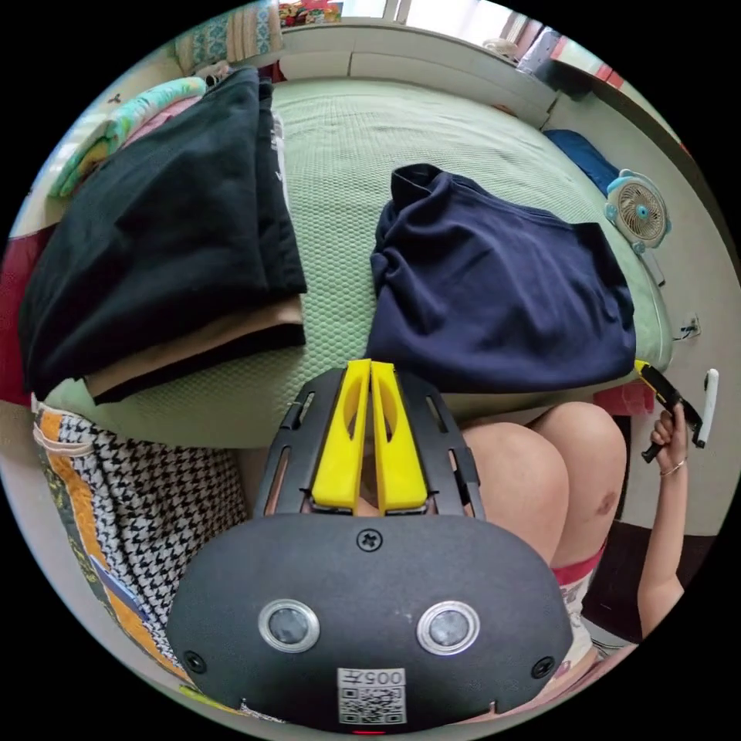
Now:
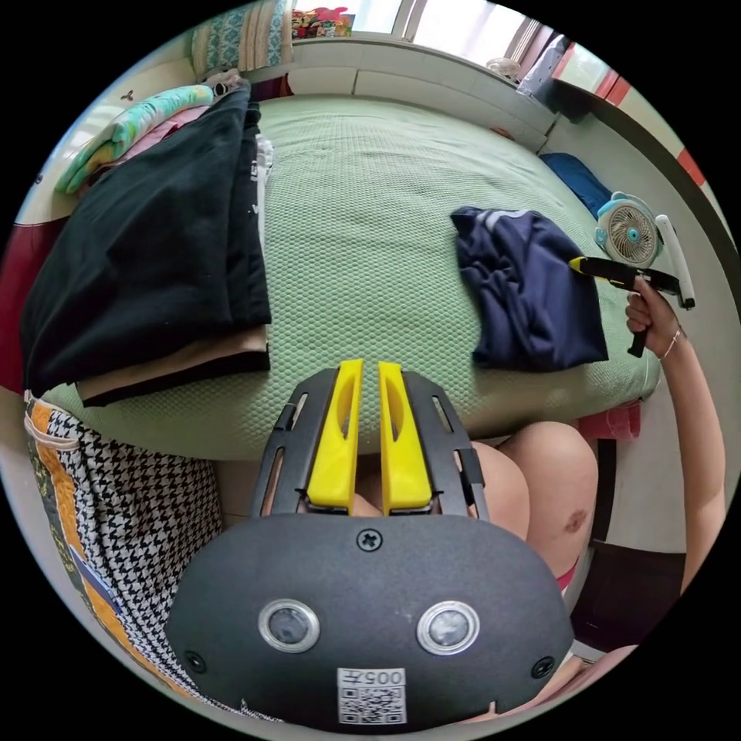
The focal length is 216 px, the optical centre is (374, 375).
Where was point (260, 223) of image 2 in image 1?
[284, 190]
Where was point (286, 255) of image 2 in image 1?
[311, 225]
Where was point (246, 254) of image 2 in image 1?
[276, 219]
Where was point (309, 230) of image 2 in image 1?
[333, 200]
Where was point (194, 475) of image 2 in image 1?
[216, 468]
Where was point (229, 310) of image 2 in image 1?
[265, 276]
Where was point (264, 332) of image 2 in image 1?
[299, 302]
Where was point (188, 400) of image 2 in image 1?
[214, 385]
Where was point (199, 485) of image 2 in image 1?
[222, 477]
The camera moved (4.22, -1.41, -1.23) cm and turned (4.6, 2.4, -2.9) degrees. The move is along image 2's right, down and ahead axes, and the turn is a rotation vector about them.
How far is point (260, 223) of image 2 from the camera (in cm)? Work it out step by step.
Same point in image 1: (284, 190)
Lens distortion: too large to triangulate
Depth ≈ 21.8 cm
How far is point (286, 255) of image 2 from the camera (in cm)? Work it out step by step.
Same point in image 1: (311, 225)
Lens distortion: too large to triangulate
Depth ≈ 27.4 cm
